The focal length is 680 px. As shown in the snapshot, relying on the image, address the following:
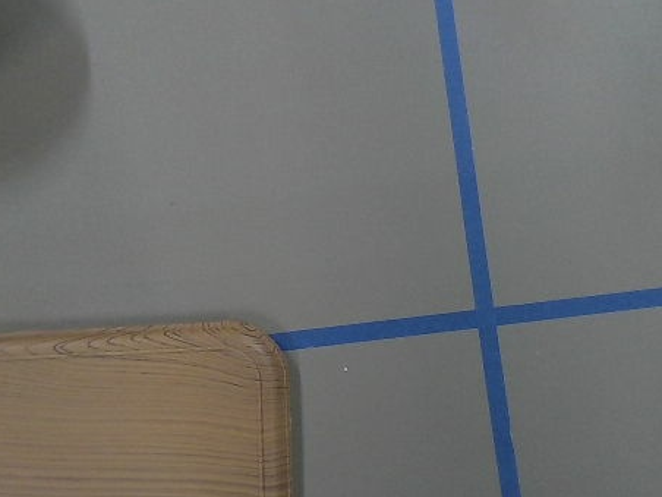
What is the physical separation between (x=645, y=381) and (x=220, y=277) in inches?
9.31

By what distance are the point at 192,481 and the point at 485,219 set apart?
0.206m

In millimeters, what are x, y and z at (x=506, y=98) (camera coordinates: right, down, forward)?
(99, -85, 383)

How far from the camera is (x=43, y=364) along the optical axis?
1.172 feet

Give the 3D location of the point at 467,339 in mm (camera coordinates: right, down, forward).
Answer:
(74, 49, 366)

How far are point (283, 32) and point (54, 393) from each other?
0.231 m

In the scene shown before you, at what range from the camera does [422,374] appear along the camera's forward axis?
364 mm

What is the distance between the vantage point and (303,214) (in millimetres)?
378

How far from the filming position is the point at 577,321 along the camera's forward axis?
0.365 metres

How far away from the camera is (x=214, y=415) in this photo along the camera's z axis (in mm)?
351

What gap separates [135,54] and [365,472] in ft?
0.868

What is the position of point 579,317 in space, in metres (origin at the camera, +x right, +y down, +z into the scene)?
(0.135, 0.037, 0.366)

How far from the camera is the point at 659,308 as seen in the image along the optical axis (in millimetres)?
365

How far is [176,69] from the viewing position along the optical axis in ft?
1.283

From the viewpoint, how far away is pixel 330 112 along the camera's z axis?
0.385 m

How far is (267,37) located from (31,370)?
220 mm

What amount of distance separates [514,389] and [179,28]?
0.276 m

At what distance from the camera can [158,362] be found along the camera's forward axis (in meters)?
0.356
